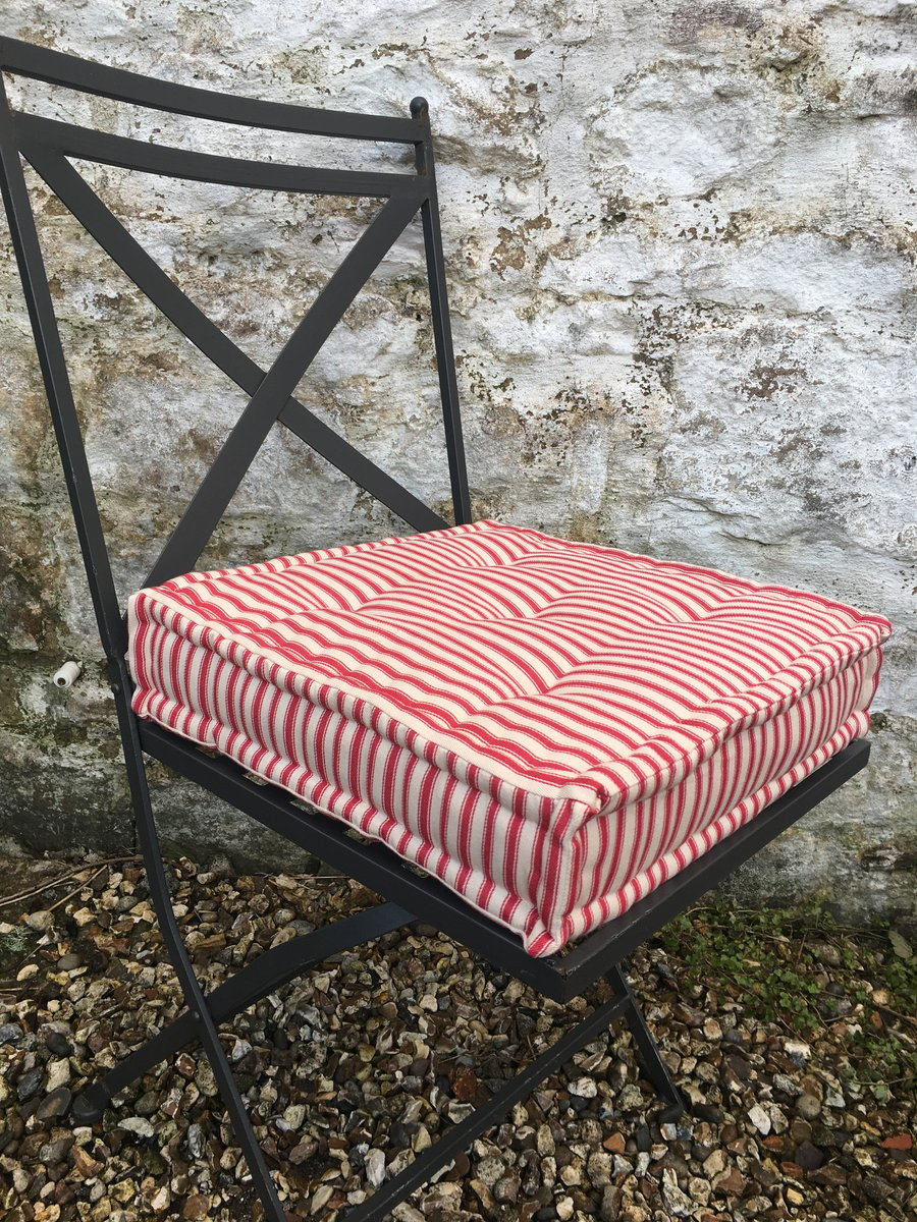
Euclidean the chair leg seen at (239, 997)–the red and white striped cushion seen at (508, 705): 0.36m
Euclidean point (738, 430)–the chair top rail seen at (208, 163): 0.54m
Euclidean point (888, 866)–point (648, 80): 0.81m
